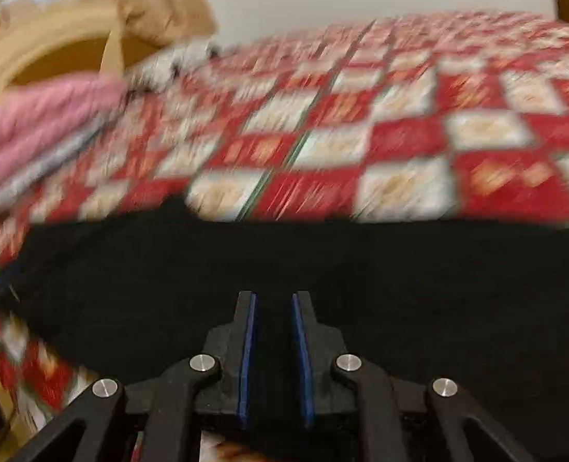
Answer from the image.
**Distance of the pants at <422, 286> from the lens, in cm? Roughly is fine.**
16 cm

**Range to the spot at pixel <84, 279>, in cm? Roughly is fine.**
25 cm

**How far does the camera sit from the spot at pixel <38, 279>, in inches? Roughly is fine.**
11 in

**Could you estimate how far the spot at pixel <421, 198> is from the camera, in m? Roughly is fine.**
0.22 m

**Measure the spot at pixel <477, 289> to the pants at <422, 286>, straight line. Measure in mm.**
31 mm

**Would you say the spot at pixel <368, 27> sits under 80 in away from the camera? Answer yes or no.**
Yes

